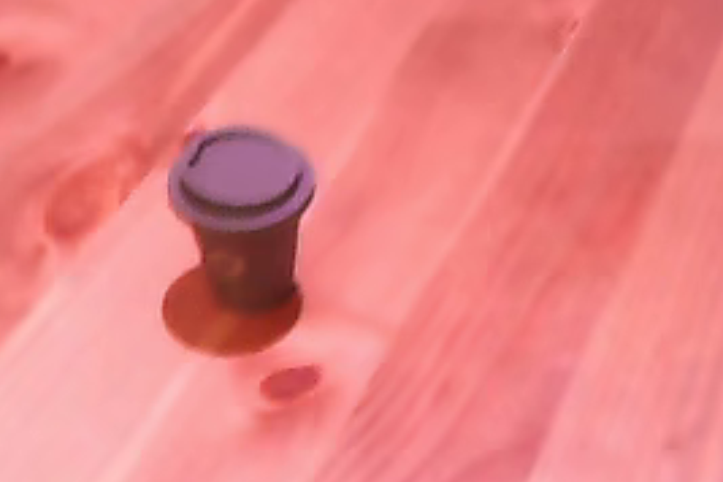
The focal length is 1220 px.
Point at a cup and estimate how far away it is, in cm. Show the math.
Location: (239, 182)
Endpoints: (243, 128), (243, 310)
Apparent size = 310 − 128 = 182 px
True size ≈ 4.6 cm
Distance from the camera = focal length × true size ÷ apparent size = 1220 × 4.6 ÷ 182 = 30.8 cm
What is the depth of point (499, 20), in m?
0.41
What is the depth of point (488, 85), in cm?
38.6
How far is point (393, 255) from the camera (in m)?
0.34
